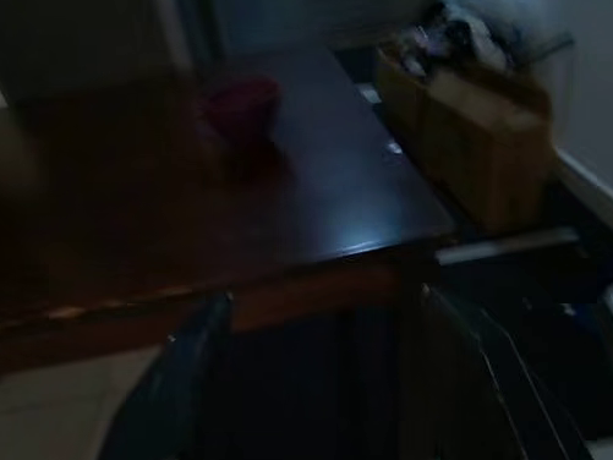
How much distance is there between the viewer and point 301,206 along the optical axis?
0.474m

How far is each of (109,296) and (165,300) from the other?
0.048 m

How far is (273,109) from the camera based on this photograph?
1.880 ft

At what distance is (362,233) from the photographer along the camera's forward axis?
1.377 ft

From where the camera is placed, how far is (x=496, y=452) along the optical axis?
0.074 meters

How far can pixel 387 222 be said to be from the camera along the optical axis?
0.426 metres

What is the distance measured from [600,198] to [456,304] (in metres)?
1.541

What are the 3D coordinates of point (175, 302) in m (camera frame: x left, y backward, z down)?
(0.107, -0.402, 0.060)

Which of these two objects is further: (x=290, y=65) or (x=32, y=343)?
(x=290, y=65)

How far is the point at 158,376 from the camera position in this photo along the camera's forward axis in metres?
0.080

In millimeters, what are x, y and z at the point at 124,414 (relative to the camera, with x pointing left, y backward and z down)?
(28, -75, 29)

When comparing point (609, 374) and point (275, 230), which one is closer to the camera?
point (275, 230)

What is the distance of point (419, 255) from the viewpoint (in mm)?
412

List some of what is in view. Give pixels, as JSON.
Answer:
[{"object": "bowl", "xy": [241, 104]}]

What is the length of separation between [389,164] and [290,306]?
18.7 cm

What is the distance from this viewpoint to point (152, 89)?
2.882ft

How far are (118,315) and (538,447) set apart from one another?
0.386m

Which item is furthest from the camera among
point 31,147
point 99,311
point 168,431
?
point 31,147
